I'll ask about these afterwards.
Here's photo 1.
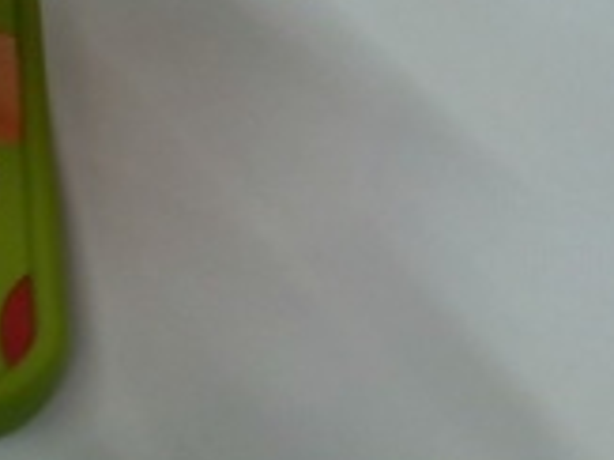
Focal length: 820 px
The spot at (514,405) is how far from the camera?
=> 16.9 centimeters
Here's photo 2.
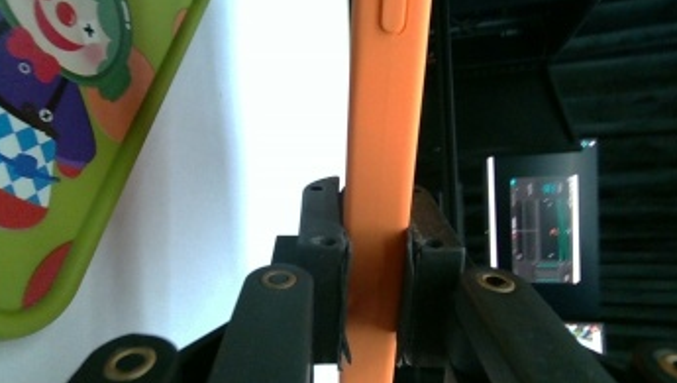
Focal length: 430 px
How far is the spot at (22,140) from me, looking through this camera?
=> 8.8 centimeters
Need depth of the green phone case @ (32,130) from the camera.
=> 9.0 centimeters
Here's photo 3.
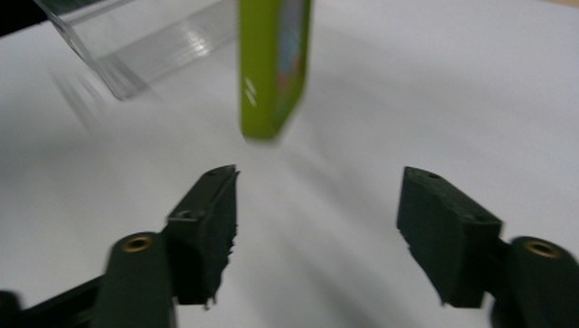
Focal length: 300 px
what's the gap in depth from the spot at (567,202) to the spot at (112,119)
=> 9.4 centimeters
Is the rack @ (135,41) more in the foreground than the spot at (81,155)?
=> no
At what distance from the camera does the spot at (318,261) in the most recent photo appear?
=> 15.7 centimeters
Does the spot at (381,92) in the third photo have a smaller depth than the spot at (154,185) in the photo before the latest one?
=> no
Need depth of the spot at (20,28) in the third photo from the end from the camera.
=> 16.9 centimeters
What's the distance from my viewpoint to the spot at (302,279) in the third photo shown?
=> 15.3 centimeters
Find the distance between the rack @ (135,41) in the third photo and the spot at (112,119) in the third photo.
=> 8.2 centimeters
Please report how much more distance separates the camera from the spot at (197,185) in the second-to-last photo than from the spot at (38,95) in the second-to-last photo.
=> 7.9 centimeters
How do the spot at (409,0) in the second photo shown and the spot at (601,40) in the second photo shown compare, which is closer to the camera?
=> the spot at (409,0) in the second photo shown
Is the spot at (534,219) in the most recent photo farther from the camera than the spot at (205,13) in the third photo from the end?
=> no
